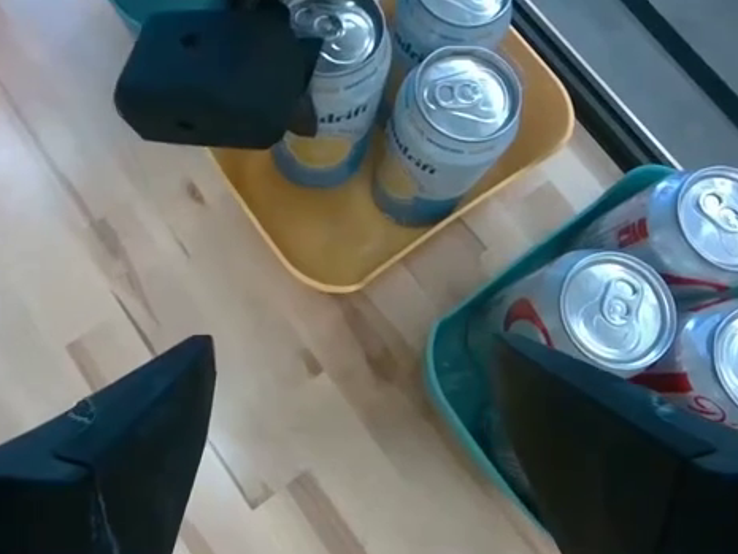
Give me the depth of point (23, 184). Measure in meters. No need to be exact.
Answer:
Roughly 0.34 meters.
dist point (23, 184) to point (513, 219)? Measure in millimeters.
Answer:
Approximately 352 millimeters.
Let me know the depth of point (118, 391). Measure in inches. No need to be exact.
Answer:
3 inches.
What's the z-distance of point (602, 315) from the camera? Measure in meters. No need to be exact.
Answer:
It's roughly 0.25 meters from the lens.
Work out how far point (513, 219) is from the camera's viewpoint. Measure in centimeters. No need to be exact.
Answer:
Point (513, 219) sits about 39 centimeters away.
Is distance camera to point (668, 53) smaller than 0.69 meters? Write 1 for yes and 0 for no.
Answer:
0
